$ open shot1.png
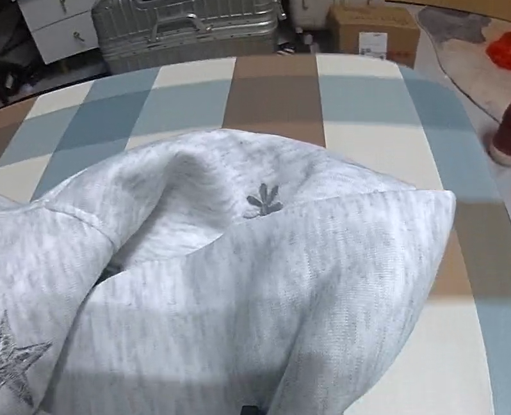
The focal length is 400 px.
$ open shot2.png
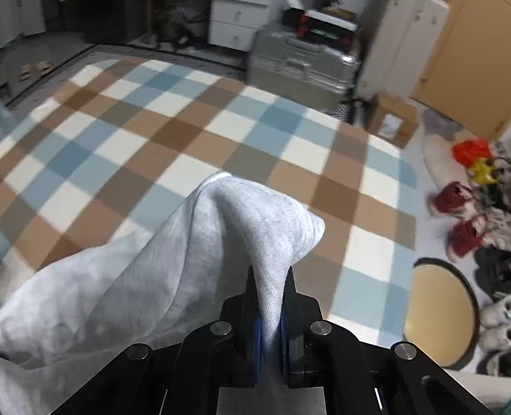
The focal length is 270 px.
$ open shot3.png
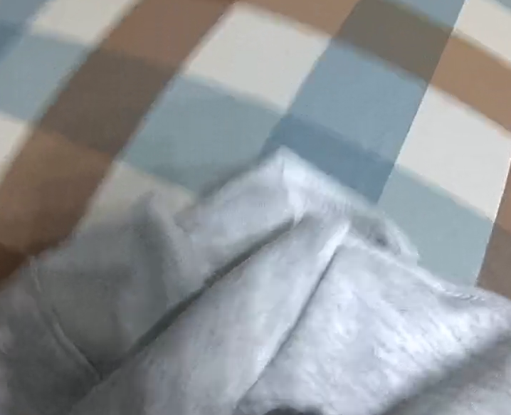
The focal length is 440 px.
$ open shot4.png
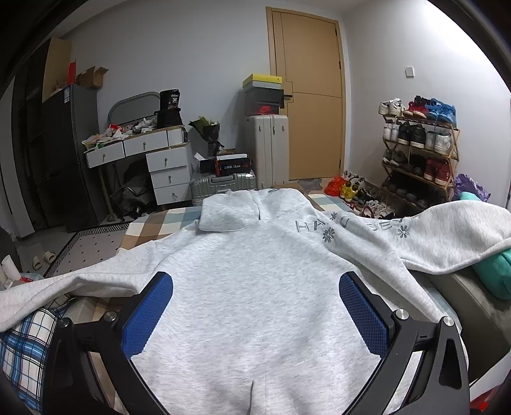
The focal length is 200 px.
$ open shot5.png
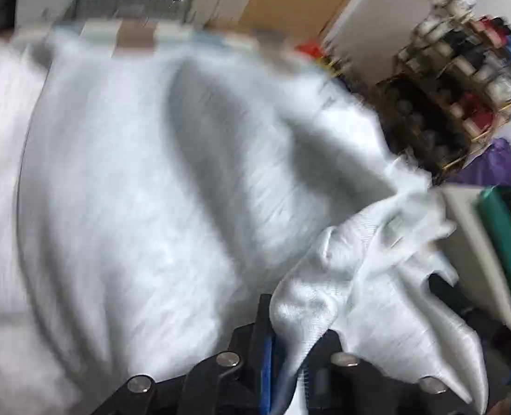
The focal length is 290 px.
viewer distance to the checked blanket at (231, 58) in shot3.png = 231 mm
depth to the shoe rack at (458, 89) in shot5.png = 993 mm
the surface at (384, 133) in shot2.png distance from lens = 1155 mm
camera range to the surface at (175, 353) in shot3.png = 136 mm
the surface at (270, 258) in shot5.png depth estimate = 126 mm
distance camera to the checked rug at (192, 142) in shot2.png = 366 mm
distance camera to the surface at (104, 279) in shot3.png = 162 mm
